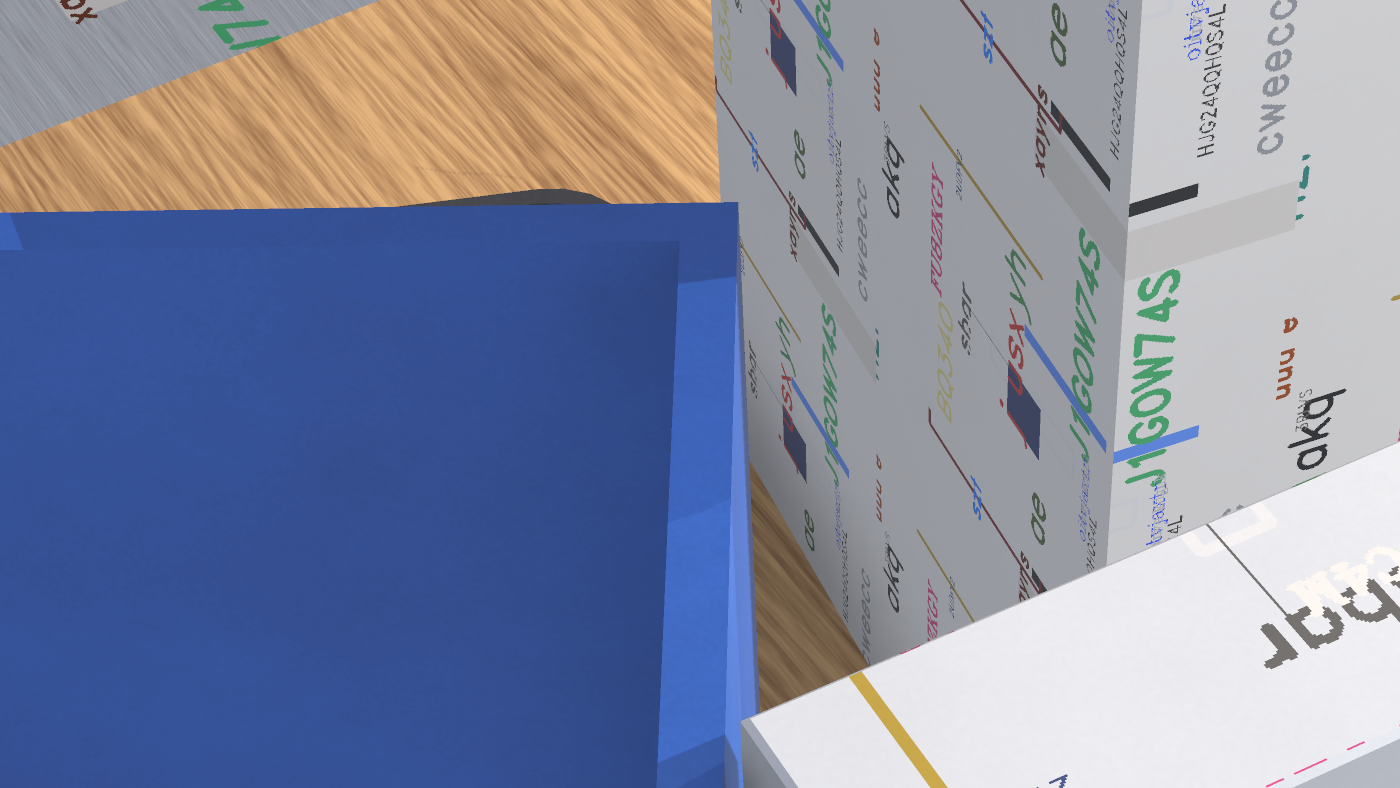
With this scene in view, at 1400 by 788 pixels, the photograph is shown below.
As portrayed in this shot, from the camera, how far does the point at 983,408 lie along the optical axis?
0.50m

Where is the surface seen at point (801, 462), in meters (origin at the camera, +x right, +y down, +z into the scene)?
(0.018, 0.012, 0.599)

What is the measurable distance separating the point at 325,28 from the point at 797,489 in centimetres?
18.5

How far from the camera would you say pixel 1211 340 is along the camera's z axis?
17.44 inches

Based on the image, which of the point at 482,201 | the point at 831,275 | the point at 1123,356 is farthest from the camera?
the point at 482,201

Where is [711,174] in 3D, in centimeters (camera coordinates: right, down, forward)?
(0.2, -4.4, 69.3)

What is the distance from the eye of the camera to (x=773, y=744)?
358 millimetres

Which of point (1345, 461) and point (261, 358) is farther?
point (1345, 461)

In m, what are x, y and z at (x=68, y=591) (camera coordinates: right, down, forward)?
(-0.087, 0.027, 0.472)

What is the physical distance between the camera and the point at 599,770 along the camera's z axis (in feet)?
1.63

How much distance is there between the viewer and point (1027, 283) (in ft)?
1.52

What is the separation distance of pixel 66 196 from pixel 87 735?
22.5 centimetres

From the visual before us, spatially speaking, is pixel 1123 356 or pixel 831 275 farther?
pixel 831 275

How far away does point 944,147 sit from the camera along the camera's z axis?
0.48 metres

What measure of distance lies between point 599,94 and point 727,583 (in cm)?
34.1

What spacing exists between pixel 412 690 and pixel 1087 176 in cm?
12.6

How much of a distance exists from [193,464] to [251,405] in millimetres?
14

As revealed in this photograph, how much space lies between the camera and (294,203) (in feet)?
2.27

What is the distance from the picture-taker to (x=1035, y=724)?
1.177 feet

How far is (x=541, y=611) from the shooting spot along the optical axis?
473 millimetres

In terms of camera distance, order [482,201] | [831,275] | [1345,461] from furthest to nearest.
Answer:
[482,201], [831,275], [1345,461]

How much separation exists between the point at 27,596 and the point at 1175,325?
0.16 m

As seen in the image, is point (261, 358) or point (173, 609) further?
point (173, 609)
